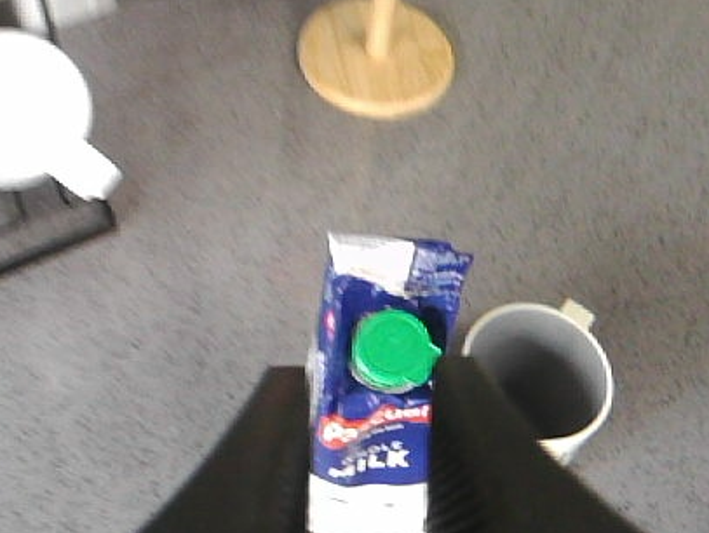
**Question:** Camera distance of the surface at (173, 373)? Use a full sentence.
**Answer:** The scene depth at the surface at (173, 373) is 56.3 cm.

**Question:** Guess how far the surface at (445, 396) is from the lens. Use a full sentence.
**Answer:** The distance from the camera to the surface at (445, 396) is 10.8 cm.

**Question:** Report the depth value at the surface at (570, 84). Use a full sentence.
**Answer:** Seen from the camera, the surface at (570, 84) lies at a depth of 72.5 cm.

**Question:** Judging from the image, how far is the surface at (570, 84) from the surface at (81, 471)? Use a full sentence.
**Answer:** A straight line from the surface at (570, 84) to the surface at (81, 471) would be 48.7 cm long.

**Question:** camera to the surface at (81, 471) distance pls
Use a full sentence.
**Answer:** In camera coordinates, the surface at (81, 471) has a depth of 52.5 cm.

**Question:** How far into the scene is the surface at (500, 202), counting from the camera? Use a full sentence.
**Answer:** Along the camera's viewing axis, the surface at (500, 202) is 65.6 cm out.

